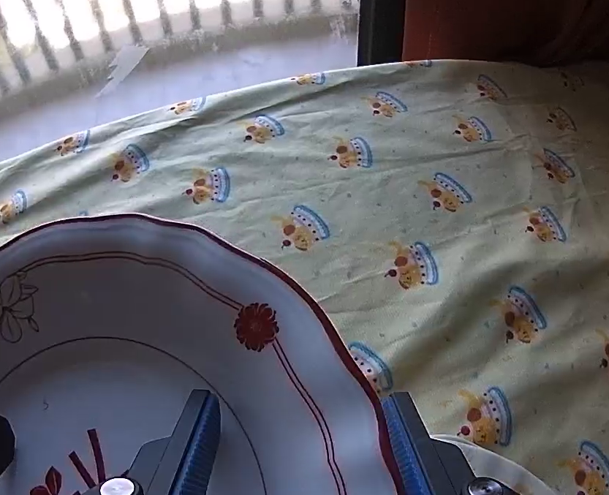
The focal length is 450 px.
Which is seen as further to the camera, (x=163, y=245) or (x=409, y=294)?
(x=409, y=294)

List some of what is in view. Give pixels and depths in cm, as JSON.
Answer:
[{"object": "cloth-covered counter", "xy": [555, 227], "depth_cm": 31.3}]

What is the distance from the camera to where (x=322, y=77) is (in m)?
0.418

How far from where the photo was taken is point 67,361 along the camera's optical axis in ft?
0.430

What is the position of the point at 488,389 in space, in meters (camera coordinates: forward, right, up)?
(0.244, 0.110, -0.083)

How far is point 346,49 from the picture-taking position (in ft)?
2.033

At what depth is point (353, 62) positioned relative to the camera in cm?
63.3

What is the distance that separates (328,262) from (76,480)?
0.704 ft

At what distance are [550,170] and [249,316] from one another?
34.0cm

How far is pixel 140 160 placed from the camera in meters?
0.365

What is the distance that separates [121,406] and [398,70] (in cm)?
40.7

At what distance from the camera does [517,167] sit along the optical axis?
1.158 feet

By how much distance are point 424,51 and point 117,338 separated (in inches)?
18.87

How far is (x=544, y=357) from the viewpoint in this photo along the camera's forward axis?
25.4 centimetres

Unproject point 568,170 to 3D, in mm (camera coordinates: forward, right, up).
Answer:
(353, 237, 74)

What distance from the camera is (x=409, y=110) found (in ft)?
1.301

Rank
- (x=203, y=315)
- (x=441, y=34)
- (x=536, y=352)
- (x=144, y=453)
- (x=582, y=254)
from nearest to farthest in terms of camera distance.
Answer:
(x=144, y=453)
(x=203, y=315)
(x=536, y=352)
(x=582, y=254)
(x=441, y=34)

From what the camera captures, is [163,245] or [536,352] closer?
[163,245]
